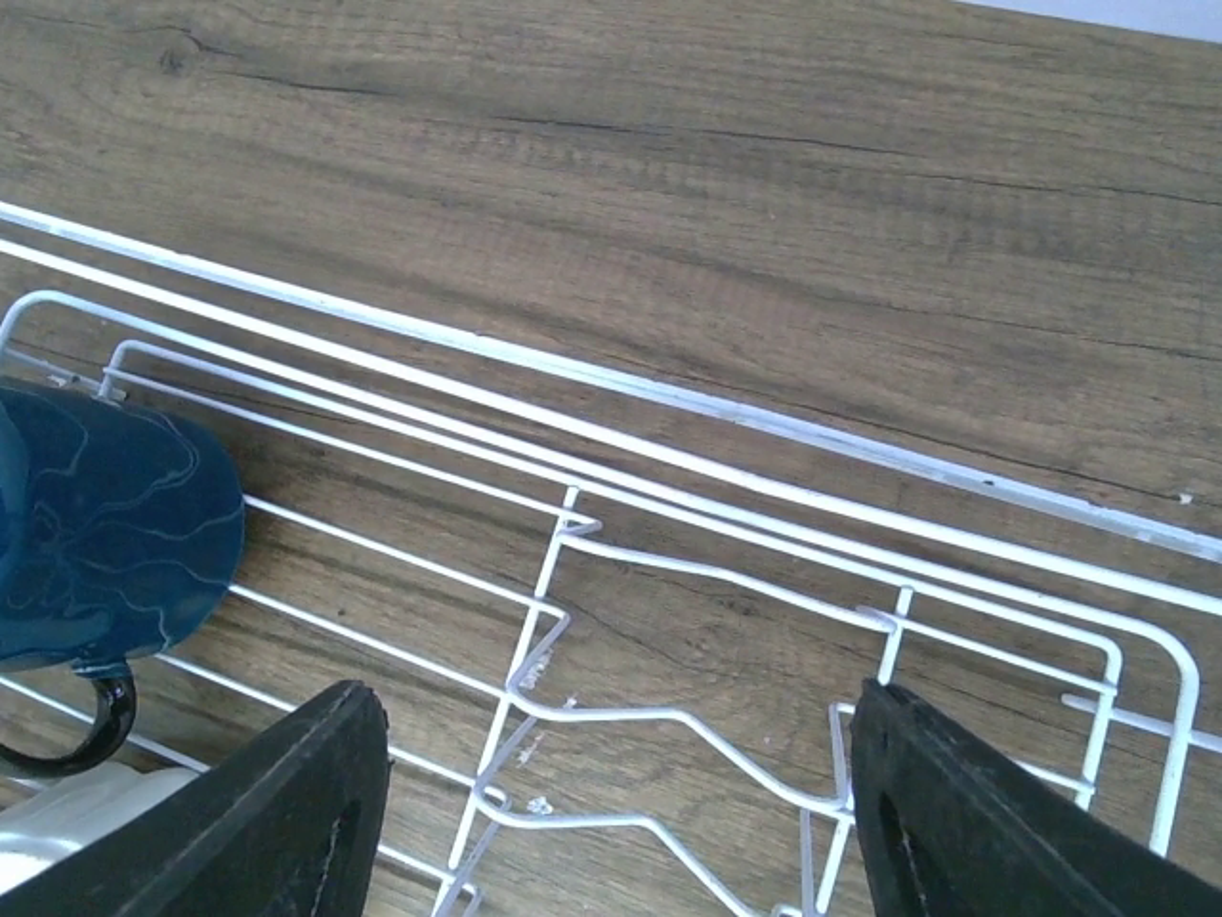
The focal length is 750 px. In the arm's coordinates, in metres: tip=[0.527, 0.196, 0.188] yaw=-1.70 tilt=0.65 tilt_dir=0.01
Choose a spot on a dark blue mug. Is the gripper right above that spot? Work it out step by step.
Dark blue mug: at (121, 497)
Spot straight below the gripper: (667, 657)
Error right in the image ≈ -0.158 m
Error up in the image ≈ 0.047 m
Image right, in the arm's axes = (cos(yaw), sin(yaw)) = (cos(-1.70), sin(-1.70)) = (-0.129, -0.992)
Image up, in the arm's axes = (-sin(yaw), cos(yaw)) = (0.992, -0.129)
Move = error right * image right + error up * image up = -0.158 * (-0.129, -0.992) + 0.047 * (0.992, -0.129) = (0.067, 0.151) m
New position = tip + move = (0.527, 0.196) + (0.067, 0.151) = (0.594, 0.347) m
Distance to move = sqrt(0.067^2 + 0.151^2) = 0.165 m
Lined up (within 0.02 m)? 0.165 >= 0.02, so no
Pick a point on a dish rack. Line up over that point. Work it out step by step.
Dish rack: at (226, 354)
Spot straight below the gripper: (667, 657)
Error right in the image ≈ -0.174 m
Error up in the image ≈ 0.115 m
Image right, in the arm's axes = (cos(yaw), sin(yaw)) = (cos(-1.70), sin(-1.70)) = (-0.129, -0.992)
Image up, in the arm's axes = (-sin(yaw), cos(yaw)) = (0.992, -0.129)
Move = error right * image right + error up * image up = -0.174 * (-0.129, -0.992) + 0.115 * (0.992, -0.129) = (0.137, 0.158) m
New position = tip + move = (0.527, 0.196) + (0.137, 0.158) = (0.664, 0.354) m
Distance to move = sqrt(0.137^2 + 0.158^2) = 0.209 m
Lined up before moving (within 0.02 m)? 0.209 >= 0.02, so no
